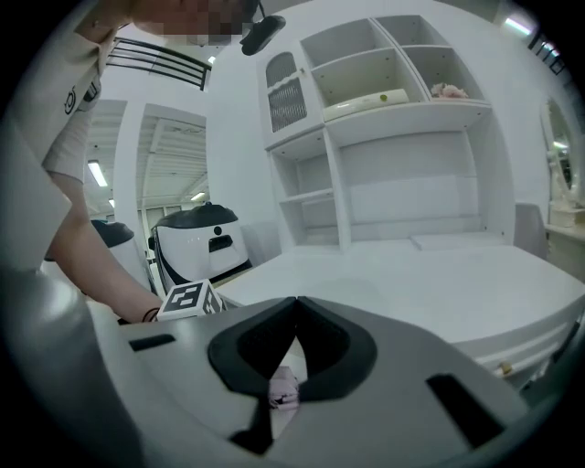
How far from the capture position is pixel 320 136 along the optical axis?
48.7 centimetres

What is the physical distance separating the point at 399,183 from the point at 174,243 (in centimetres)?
116.0

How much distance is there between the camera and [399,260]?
367 millimetres

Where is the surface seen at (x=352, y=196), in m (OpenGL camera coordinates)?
(0.288, 0.179, -0.662)

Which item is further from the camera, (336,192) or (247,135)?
(247,135)

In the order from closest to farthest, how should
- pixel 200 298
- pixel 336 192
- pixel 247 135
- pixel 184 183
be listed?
pixel 200 298 → pixel 336 192 → pixel 247 135 → pixel 184 183

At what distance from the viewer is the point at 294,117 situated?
1.542 ft

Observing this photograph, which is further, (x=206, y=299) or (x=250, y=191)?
(x=250, y=191)

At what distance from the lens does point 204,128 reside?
138.7 centimetres

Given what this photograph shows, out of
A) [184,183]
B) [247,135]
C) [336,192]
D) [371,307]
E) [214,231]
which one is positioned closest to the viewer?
[371,307]

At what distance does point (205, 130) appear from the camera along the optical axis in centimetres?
160.4

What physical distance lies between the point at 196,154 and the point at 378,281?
10.825ft

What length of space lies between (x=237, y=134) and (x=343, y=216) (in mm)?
1122

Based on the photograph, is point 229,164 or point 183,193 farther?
point 183,193

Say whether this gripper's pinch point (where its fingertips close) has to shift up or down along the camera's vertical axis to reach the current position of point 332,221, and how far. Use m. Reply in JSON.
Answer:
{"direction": "up", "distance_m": 0.105}

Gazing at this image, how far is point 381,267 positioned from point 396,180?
44.8 centimetres

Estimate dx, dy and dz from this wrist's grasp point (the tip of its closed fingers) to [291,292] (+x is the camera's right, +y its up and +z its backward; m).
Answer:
(-0.004, -0.097, -0.213)

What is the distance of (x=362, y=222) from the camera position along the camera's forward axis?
25.97 inches

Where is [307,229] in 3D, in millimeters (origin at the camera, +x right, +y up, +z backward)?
(71, 8, -819)

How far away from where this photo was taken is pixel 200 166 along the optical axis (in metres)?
2.720

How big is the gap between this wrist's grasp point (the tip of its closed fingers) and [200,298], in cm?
14.7

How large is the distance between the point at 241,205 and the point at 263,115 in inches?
28.03

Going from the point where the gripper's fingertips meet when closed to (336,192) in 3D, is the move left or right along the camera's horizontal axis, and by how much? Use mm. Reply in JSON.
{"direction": "right", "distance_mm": 155}

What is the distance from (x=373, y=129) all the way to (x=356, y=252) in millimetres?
515

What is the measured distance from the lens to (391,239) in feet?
1.948

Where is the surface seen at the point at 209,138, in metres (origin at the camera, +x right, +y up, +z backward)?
(-0.947, 1.025, -1.212)

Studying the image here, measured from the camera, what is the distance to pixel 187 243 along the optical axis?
603mm
